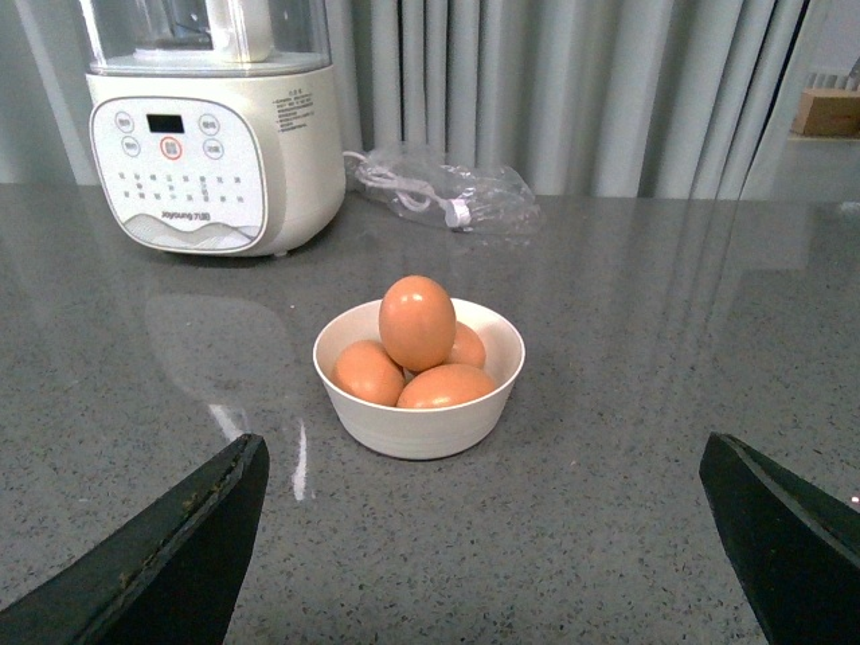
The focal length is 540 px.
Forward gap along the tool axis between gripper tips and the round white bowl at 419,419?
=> approx. 13.1 cm
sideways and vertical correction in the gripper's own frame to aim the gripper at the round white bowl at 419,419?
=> left 1.4 cm; down 10.2 cm
